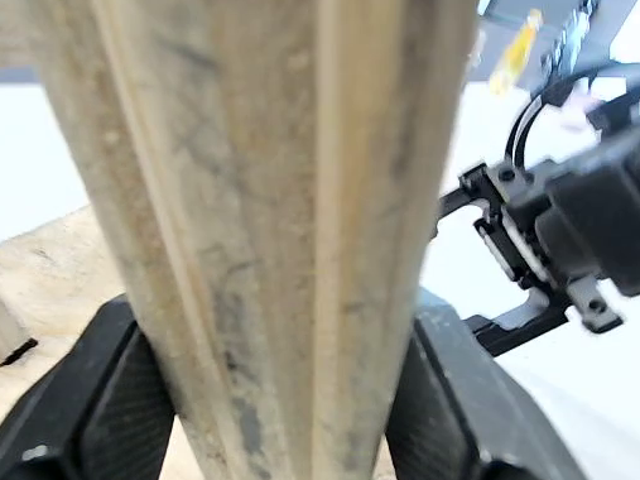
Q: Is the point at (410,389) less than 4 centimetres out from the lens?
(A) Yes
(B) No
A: B
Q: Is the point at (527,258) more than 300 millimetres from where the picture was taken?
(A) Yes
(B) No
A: B
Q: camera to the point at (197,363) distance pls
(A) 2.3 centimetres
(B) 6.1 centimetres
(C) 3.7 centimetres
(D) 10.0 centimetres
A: B
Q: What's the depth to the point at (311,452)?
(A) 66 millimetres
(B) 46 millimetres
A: A
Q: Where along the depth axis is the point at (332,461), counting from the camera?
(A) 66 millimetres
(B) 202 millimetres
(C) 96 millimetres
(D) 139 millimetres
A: A
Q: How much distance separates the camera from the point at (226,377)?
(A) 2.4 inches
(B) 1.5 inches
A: A
